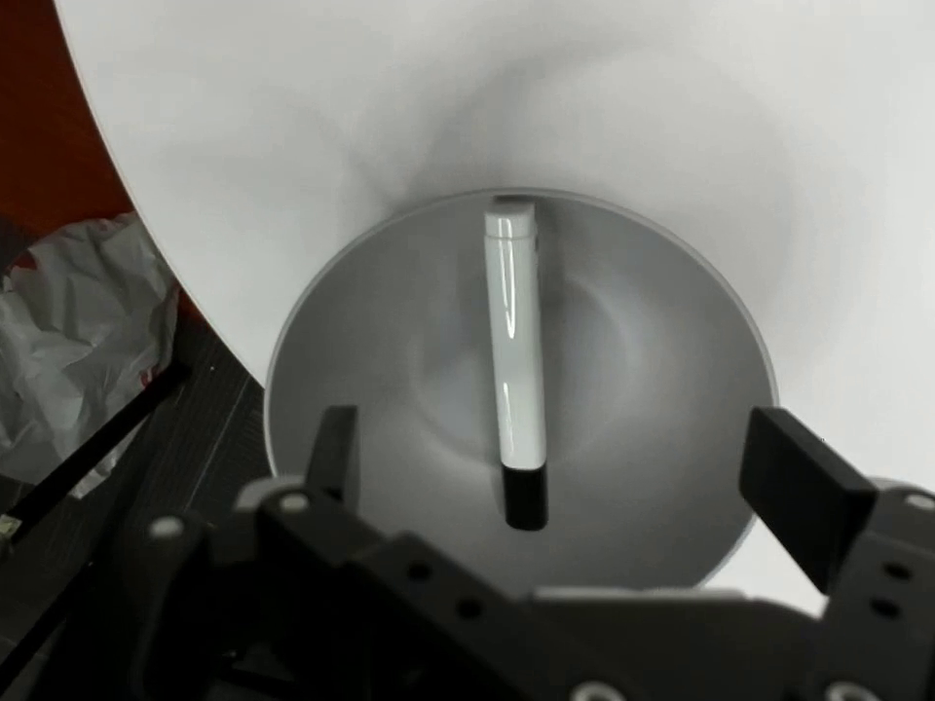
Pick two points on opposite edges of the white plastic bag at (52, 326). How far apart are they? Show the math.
Real span ≈ 24.2 cm
Edge pixels: (7, 270), (119, 409)
Span in pixels = √((119 − 7)² + (409 − 270)²) = 179 px
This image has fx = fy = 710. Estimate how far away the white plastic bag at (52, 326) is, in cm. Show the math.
Depth = focal length × real span / span in pixels = 710 × 24.2 / 179 = 96.0 cm
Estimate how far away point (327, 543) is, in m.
0.103
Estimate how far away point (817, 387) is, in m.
0.292
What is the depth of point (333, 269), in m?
0.221
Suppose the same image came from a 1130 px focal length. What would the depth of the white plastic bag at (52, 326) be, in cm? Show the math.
Depth = focal length × real span / span in pixels = 1130 × 24.2 / 179 = 152.8 cm
